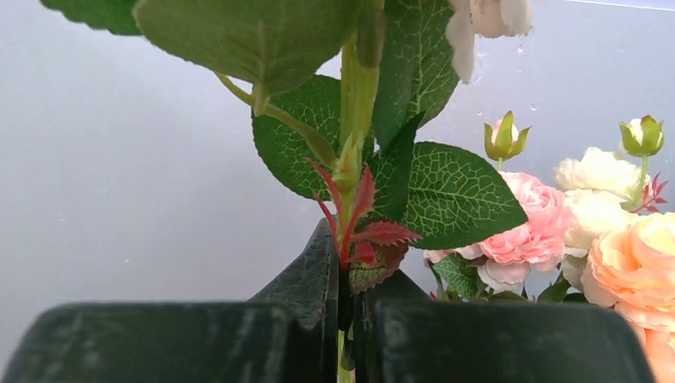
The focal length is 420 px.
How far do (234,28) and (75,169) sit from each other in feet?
1.686

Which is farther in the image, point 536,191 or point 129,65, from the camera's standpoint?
point 129,65

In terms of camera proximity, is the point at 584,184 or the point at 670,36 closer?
the point at 584,184

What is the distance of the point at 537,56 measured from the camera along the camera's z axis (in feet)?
1.354

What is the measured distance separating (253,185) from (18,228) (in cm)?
30.2

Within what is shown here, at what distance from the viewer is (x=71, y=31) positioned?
1.390 ft

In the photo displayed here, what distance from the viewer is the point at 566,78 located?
1.382 feet

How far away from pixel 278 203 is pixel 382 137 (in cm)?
41.4

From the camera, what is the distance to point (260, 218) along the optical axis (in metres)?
0.514

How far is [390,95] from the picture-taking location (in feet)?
0.300

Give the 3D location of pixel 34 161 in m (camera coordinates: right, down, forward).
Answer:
(-0.346, -0.035, 0.490)

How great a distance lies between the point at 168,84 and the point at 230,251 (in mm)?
213

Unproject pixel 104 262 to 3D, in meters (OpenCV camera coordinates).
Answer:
(-0.299, 0.091, 0.549)

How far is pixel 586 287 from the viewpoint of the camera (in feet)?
0.780

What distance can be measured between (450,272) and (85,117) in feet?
1.372

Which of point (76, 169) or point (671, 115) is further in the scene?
point (76, 169)

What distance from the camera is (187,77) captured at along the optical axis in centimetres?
44.0

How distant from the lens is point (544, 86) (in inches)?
16.78

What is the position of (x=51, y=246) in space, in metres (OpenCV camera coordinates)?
(-0.360, 0.069, 0.542)

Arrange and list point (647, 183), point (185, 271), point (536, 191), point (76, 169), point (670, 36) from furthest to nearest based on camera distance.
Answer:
point (185, 271) > point (76, 169) > point (670, 36) > point (647, 183) > point (536, 191)

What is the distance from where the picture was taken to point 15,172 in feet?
1.631

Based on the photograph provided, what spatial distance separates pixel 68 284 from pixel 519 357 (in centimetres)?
65.9

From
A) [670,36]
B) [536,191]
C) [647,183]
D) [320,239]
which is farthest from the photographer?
[670,36]
